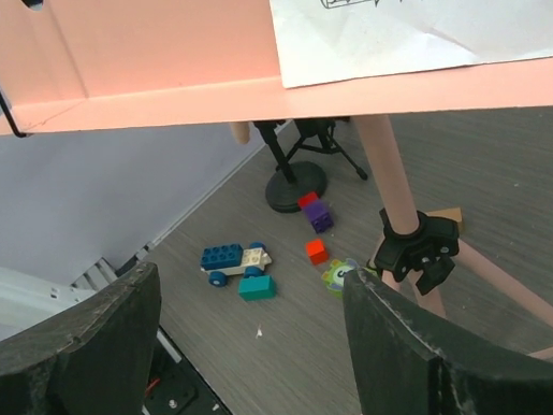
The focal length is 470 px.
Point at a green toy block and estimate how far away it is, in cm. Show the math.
Location: (257, 287)
Endpoints: (238, 290), (275, 286)
Apparent size = √((275 − 238)² + (290 − 286)²) = 37 px
Actual size ≈ 5.7 cm
Distance from the camera = focal length × actual size ÷ apparent size = 470 × 5.7 ÷ 37 = 72.4 cm
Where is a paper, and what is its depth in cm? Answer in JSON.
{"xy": [374, 15], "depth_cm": 15.0}
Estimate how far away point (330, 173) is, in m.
0.82
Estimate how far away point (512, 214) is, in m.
0.62
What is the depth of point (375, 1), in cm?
14.8
